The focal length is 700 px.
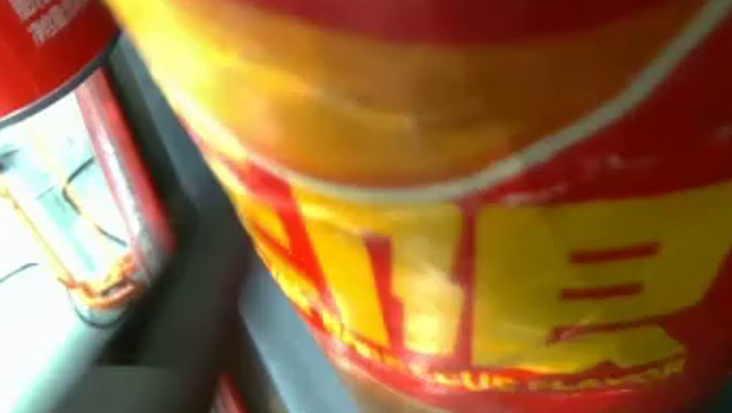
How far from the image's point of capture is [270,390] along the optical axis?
189mm

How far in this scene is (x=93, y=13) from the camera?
0.15 meters

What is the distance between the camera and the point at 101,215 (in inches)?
9.16

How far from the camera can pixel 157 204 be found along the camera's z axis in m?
0.23

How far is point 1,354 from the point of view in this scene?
0.39 meters

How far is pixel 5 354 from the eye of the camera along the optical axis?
389mm

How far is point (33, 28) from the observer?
0.14 meters
